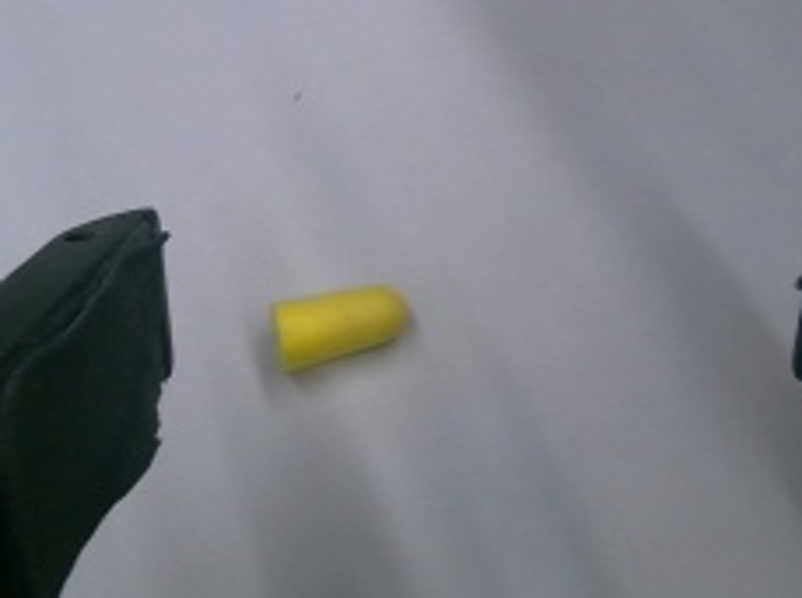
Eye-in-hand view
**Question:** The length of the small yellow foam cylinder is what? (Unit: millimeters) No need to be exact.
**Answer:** 24 mm

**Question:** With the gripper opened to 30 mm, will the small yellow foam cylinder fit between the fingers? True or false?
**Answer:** true

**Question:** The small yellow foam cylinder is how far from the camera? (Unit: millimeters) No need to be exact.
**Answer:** 136 mm

